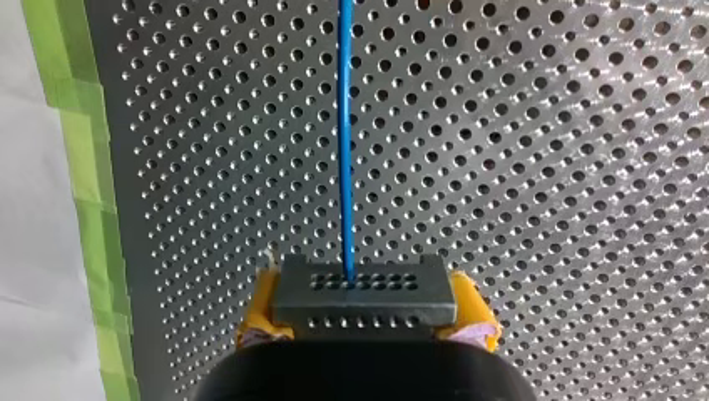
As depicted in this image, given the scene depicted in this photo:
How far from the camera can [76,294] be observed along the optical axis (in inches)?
19.89

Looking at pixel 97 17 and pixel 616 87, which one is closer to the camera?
pixel 616 87

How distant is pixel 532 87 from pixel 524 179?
0.065 metres

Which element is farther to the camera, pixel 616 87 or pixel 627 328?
pixel 627 328

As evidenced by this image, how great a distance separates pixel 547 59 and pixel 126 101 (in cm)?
30.2

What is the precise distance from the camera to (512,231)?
1.249 ft

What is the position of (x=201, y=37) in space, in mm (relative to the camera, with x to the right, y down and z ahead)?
(-107, -122, 348)

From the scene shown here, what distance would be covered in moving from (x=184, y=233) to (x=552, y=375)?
13.51 inches

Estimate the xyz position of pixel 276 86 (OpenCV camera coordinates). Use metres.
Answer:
(-0.056, -0.091, 0.355)

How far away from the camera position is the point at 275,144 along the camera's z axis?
378mm

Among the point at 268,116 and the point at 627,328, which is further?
the point at 627,328

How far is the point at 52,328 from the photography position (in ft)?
1.775

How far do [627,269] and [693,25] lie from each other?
0.568 feet

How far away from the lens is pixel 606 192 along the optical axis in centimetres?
35.0

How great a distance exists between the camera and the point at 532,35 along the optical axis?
1.018 ft

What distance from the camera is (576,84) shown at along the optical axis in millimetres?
321

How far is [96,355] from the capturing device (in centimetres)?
54.5

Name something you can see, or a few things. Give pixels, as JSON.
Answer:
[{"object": "dark grey connector", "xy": [365, 283]}, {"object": "blue cable", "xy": [345, 126]}]
